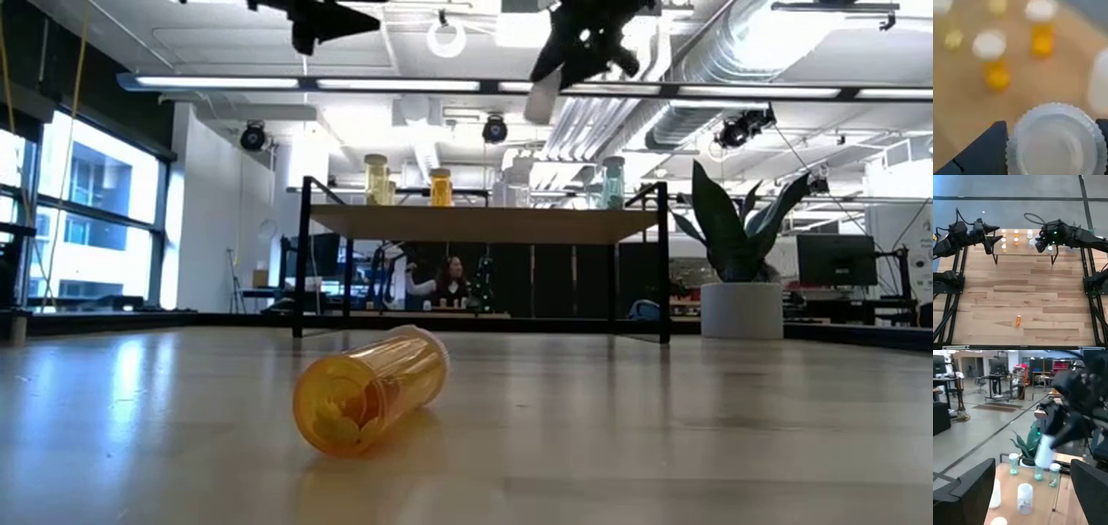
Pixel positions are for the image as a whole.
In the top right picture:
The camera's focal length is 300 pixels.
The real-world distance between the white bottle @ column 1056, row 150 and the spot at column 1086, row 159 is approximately 10 mm.
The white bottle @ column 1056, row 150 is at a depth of 92 mm.
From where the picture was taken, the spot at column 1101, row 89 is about 247 mm away.
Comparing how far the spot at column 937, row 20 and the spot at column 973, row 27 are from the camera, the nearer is the spot at column 937, row 20.
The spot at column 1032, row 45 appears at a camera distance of 318 mm.
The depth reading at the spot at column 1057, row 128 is 93 mm.
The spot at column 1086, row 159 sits 91 mm from the camera.
